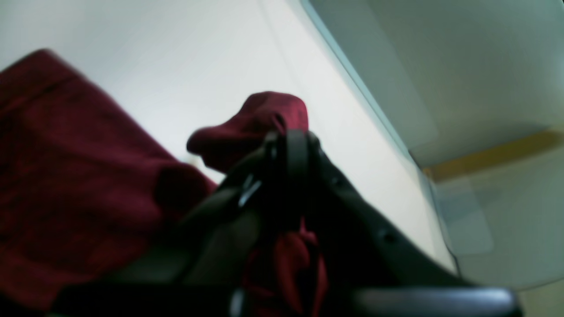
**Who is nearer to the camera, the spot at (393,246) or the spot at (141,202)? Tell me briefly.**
Should be the spot at (393,246).

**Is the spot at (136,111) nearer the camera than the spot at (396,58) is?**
Yes

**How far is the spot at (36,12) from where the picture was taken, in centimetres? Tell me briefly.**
That's 15.2 centimeters.

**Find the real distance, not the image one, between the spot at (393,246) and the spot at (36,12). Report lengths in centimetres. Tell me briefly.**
Around 24.2 centimeters.

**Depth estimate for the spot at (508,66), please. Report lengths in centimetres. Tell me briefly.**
54.1 centimeters or so.

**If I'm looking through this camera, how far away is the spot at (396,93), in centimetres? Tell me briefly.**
62.8 centimeters from the camera.

